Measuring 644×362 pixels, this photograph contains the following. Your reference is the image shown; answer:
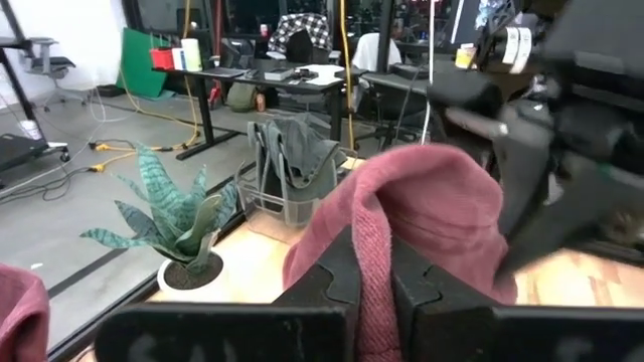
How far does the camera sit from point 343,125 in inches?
98.34

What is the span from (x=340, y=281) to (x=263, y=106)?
399.2 centimetres

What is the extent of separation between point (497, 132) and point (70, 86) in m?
4.950

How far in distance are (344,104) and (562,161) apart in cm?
230.4

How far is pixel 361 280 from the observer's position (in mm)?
72

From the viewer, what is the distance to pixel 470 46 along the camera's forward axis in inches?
41.56

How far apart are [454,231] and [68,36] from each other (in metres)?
4.945

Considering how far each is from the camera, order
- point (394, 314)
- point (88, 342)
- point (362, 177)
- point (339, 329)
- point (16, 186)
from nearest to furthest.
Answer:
1. point (339, 329)
2. point (394, 314)
3. point (362, 177)
4. point (88, 342)
5. point (16, 186)

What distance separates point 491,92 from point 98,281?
79.54 inches

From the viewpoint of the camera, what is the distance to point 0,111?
3.185m

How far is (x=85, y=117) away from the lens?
379.7 centimetres

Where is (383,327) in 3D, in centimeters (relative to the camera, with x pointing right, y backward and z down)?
(1.2, -6.8, 3.0)

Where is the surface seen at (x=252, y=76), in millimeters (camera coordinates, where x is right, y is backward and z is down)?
(-490, -2187, -724)

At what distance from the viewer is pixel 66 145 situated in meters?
2.844

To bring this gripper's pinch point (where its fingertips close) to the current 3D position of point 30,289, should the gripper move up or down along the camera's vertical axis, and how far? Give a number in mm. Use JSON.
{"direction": "down", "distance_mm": 68}

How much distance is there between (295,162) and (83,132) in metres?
3.741

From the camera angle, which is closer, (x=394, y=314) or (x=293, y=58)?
(x=394, y=314)

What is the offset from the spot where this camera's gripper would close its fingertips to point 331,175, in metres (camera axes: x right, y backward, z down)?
(0.004, -0.576, -0.038)

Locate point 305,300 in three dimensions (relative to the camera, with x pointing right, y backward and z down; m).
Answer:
(-0.004, -0.060, 0.021)

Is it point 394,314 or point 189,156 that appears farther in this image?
point 189,156

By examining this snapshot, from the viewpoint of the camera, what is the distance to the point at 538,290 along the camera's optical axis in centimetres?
52.8

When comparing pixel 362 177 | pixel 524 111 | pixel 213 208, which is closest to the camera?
pixel 362 177

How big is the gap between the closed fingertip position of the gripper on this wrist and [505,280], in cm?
10.5

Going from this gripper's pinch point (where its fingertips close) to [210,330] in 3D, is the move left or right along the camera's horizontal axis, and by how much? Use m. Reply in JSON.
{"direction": "left", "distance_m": 0.023}

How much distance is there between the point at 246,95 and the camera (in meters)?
3.801

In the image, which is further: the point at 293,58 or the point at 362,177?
the point at 293,58

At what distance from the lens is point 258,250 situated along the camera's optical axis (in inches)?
23.72
